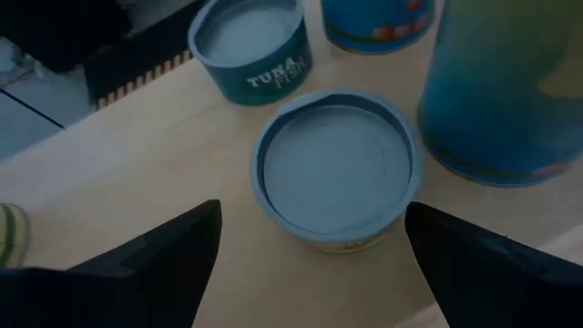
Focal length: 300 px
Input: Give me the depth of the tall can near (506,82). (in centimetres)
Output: 8.0 centimetres
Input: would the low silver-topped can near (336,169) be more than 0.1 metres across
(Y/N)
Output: N
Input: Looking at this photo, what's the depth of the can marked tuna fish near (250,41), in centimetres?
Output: 15.9 centimetres
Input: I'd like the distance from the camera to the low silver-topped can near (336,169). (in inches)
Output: 4.4 inches
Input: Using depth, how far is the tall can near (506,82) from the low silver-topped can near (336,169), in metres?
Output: 0.058 metres
